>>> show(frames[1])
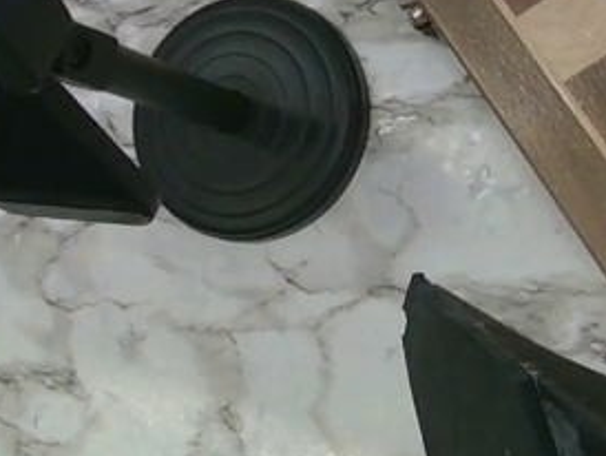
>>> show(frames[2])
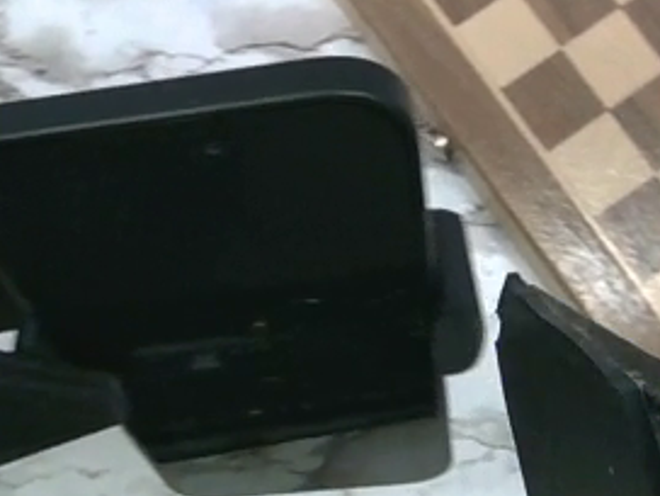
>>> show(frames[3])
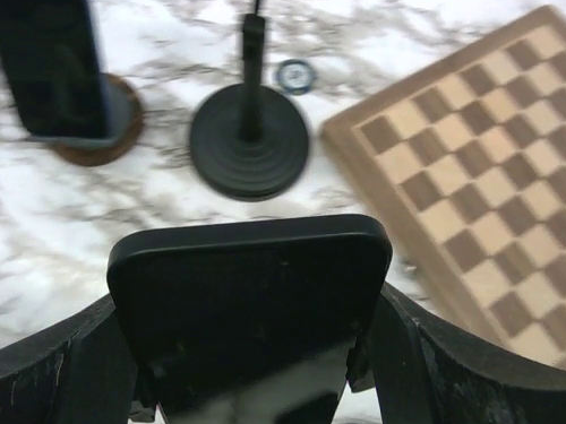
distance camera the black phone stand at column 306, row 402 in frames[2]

about 20.0 centimeters

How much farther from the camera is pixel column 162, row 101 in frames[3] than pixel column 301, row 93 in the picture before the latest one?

29.2 centimeters

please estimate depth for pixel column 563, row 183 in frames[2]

about 37.6 centimeters

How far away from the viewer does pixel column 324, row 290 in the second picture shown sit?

about 16.3 centimeters

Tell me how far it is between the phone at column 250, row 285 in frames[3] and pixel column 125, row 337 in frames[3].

about 4.1 centimeters

